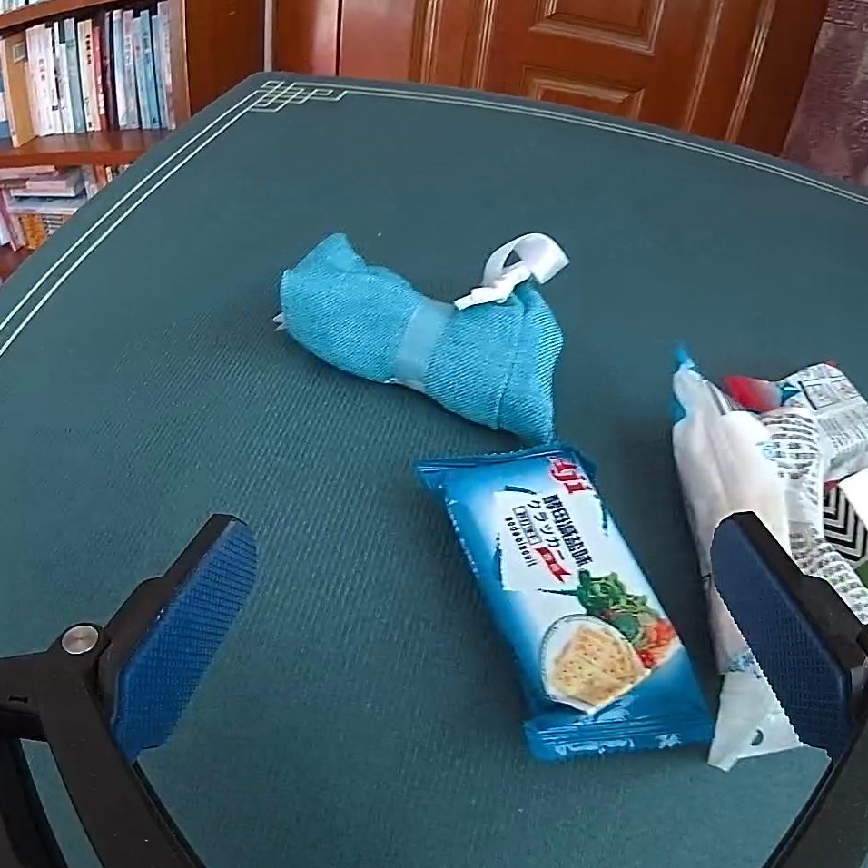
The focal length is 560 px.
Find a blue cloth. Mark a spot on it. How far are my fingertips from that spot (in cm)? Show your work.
Where the fingertips would meet: at (485, 500), depth ≈ 13.1 cm
Blue cloth: at (485, 362), depth ≈ 18.5 cm
Ahead = object depth - fingertip depth = 18.5 - 13.1 = 5.4 cm
Right of the fingertips ≈ 0.0 cm
Down from the fingertips ≈ -3.2 cm
Distance = √(ahead² + right² + down²) = √(5.4² + 0.0² + (-3.2)²) = 6.3 cm
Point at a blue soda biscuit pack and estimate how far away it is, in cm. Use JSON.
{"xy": [606, 670], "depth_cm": 12.5}
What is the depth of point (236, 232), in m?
0.273
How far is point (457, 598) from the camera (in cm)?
15.6
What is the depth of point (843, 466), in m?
0.176
